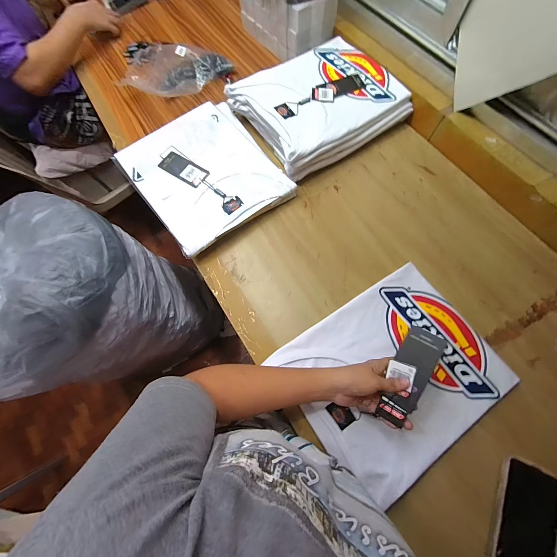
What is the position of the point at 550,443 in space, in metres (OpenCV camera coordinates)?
(0.427, 0.259, 0.401)

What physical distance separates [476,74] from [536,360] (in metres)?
0.549

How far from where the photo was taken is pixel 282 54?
2.316ft

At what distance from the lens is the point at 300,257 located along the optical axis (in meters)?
0.513

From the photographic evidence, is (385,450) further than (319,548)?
Yes

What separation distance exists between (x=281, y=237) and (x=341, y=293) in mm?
166

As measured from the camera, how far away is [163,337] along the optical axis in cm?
88.1

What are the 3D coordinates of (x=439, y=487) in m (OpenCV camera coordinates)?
(0.243, 0.315, 0.385)

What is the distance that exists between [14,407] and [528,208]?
1.999 m

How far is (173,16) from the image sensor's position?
82.6 cm

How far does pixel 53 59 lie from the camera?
0.673 metres

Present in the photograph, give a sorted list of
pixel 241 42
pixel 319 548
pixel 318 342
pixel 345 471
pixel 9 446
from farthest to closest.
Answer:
pixel 9 446 → pixel 241 42 → pixel 318 342 → pixel 345 471 → pixel 319 548

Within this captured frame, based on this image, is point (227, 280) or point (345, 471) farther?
point (227, 280)

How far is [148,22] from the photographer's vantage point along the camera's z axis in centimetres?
81.3

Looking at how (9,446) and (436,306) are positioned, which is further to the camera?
(9,446)

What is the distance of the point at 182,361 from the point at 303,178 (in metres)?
1.131

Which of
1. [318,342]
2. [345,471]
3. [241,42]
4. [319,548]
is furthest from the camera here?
[241,42]

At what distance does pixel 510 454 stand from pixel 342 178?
57.2 cm

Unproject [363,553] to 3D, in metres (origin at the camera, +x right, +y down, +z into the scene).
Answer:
(0.071, 0.229, 0.213)

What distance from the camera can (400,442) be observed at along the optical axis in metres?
0.392

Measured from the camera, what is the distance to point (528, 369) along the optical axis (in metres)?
0.431

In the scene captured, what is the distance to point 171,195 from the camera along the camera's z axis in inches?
21.08

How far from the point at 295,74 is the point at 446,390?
0.715 m
